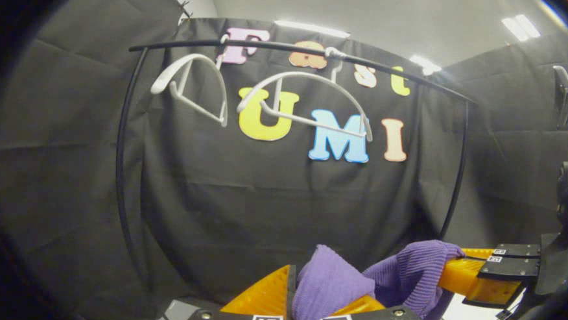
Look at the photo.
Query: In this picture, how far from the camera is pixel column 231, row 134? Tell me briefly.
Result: Measured from the camera, pixel column 231, row 134 is 0.974 m away.
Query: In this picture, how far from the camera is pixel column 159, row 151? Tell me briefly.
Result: Measured from the camera, pixel column 159, row 151 is 0.902 m away.
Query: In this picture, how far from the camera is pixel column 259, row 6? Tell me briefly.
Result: Measured from the camera, pixel column 259, row 6 is 2.166 m away.
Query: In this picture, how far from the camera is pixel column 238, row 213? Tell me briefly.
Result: Measured from the camera, pixel column 238, row 213 is 0.930 m away.
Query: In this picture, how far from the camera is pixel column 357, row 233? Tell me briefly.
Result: Measured from the camera, pixel column 357, row 233 is 1.024 m away.
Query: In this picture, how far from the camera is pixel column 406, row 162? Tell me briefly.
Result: Measured from the camera, pixel column 406, row 162 is 1.039 m away.
